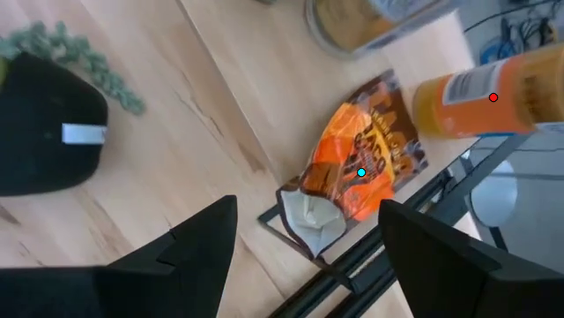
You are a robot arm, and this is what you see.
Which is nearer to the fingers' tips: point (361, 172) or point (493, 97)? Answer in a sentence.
It's point (361, 172) that's closer.
